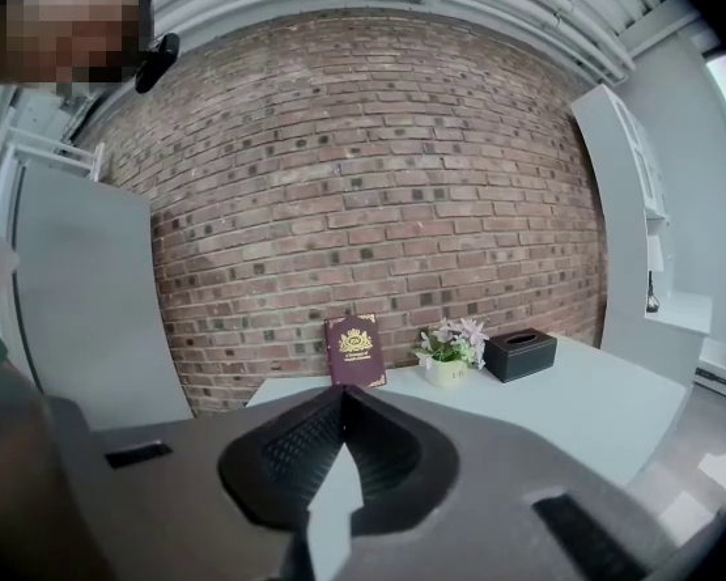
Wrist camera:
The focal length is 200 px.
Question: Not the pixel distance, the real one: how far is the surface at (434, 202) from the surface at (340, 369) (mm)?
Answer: Roughly 619 mm

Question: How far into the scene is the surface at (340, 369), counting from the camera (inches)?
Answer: Roughly 21.6 in

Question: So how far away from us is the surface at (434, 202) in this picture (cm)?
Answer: Roughly 62.5 cm

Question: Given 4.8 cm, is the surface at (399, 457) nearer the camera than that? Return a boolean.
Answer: False

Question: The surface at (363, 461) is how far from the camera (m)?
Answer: Roughly 0.086 m

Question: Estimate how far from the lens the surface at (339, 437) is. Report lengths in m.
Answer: Roughly 0.096 m

